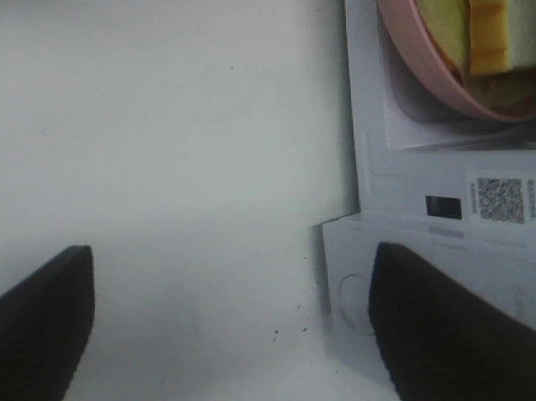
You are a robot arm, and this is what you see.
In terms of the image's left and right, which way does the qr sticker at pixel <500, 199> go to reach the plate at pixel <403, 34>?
Left
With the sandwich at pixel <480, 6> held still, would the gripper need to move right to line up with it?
Yes
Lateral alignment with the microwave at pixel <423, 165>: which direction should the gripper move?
Right
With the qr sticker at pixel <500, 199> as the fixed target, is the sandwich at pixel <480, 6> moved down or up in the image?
Down
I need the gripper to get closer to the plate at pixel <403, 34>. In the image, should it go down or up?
Up
